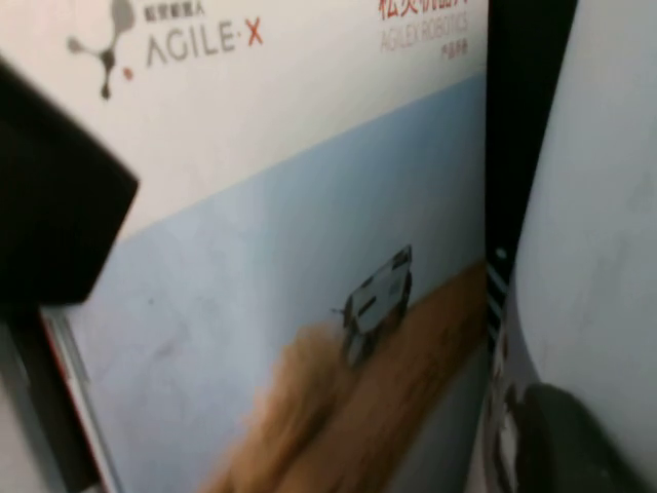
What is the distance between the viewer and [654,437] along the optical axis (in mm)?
90

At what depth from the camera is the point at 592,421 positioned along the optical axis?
3.74 inches

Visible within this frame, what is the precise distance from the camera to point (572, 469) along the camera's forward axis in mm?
81

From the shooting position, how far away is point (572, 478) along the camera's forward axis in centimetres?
7.9

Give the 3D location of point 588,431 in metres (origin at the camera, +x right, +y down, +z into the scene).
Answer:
(0.039, 0.026, 0.091)

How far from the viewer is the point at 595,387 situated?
0.10m

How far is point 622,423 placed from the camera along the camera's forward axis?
0.10 m

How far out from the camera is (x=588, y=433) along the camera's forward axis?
90 mm

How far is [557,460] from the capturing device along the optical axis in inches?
3.29

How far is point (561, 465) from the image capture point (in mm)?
82

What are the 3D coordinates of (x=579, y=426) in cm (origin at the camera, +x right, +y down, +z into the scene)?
(3.8, 2.6, 9.2)
